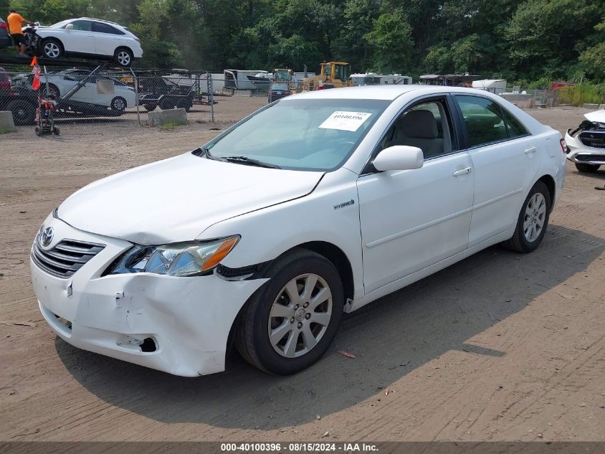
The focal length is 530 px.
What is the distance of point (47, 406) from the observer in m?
2.99

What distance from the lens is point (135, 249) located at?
9.47 ft

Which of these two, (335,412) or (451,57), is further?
(451,57)

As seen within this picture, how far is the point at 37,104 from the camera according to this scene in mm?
16834

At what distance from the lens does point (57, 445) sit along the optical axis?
2.69m

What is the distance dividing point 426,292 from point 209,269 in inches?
94.3

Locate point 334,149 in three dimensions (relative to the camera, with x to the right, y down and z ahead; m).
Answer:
(0.23, -0.55, 3.78)

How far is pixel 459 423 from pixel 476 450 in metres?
0.21

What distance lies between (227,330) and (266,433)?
0.57 metres

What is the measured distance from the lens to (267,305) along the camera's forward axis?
301 cm

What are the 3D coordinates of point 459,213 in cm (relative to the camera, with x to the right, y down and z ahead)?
(126, -11, 429)

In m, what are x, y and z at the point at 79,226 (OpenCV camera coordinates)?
(-1.30, 0.00, 3.13)

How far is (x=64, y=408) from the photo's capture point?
2.97m

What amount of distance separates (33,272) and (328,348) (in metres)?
1.92

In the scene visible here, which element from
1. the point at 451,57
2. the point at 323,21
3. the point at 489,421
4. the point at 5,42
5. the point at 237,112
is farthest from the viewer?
the point at 323,21

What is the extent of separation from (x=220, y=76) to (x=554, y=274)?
2091 inches

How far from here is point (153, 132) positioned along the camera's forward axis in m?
16.7

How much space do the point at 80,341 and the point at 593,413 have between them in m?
2.89

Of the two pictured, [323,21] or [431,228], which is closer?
[431,228]

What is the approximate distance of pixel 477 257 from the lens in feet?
17.9

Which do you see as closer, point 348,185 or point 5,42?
point 348,185

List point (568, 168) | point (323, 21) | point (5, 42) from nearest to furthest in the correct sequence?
1. point (568, 168)
2. point (5, 42)
3. point (323, 21)

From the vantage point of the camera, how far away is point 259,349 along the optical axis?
303 cm
